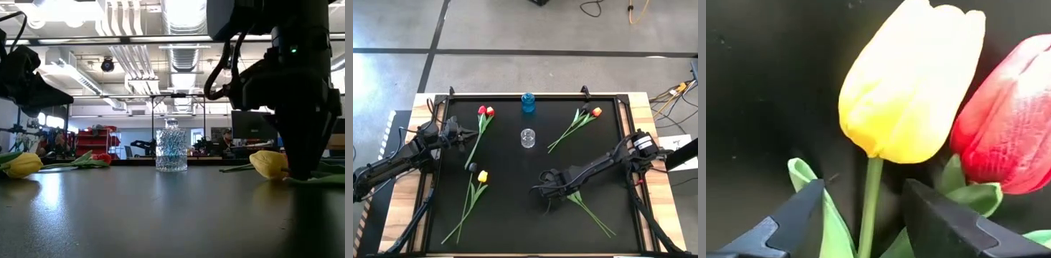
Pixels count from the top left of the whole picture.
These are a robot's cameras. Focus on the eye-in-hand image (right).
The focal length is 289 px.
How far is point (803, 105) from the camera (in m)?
0.097
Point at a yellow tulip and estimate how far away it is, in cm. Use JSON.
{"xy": [910, 86], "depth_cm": 7.1}
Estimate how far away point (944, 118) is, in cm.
7.4
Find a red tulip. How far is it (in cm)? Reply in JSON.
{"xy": [1026, 117], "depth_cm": 7.5}
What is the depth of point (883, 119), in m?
0.074
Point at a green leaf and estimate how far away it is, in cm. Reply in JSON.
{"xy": [830, 240], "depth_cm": 10.4}
